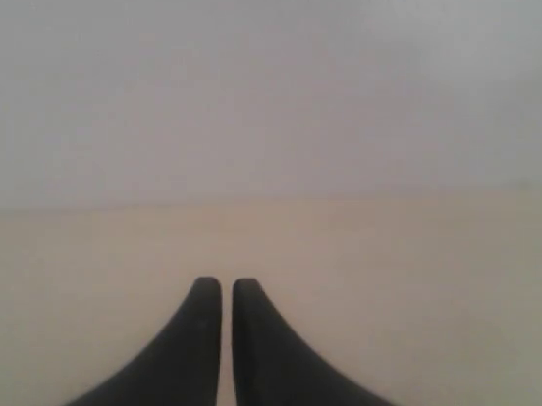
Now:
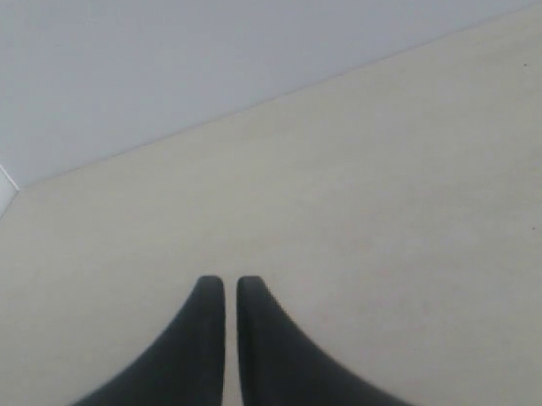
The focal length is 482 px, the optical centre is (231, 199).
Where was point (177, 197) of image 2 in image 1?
[126, 266]
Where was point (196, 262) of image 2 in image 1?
[132, 339]
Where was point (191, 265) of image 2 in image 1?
[126, 341]
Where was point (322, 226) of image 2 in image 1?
hidden
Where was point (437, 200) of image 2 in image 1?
[370, 332]
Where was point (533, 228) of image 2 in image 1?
[449, 382]
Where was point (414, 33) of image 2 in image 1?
[374, 171]
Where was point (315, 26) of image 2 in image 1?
[291, 142]
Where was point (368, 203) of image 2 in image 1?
[308, 319]
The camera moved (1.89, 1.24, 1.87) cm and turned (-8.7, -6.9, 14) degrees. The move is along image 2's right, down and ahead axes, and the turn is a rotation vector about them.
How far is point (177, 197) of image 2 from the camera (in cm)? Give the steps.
Same point in image 1: (126, 266)
Lens distortion: small
Corrected for the turn = (126, 266) rotated by (8.7, 6.9, -14) degrees = (196, 208)
Disparity in x = 196 - 177 = 19 px
Pixels from centre = 196 - 231 = -35 px
Depth = (focal length × move right - pixels from centre × move ahead) / disparity = (482 × 1.89 - (-35) × 1.87) / 19 = (910.98 - (-65.45)) / 19 = 976.43 / 19 = 51.4 cm
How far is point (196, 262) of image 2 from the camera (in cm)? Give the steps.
Same point in image 1: (132, 339)
Lens distortion: small
Corrected for the turn = (132, 339) rotated by (8.7, 6.9, -14) degrees = (219, 273)
Disparity in x = 219 - 196 = 23 px
Pixels from centre = 219 - 231 = -12 px
Depth = (focal length × move right - pixels from centre × move ahead) / disparity = (482 × 1.89 - (-12) × 1.87) / 23 = (910.98 - (-22.44)) / 23 = 933.42 / 23 = 40.6 cm
